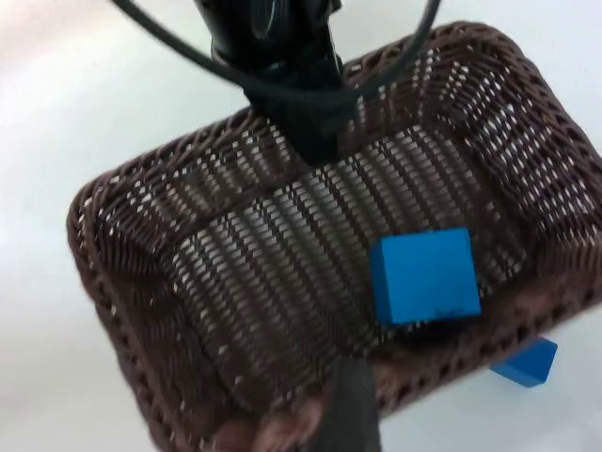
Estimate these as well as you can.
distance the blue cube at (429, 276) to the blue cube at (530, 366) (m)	0.097
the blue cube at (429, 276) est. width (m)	0.070
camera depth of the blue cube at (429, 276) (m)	0.355
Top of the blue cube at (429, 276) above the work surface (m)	0.070
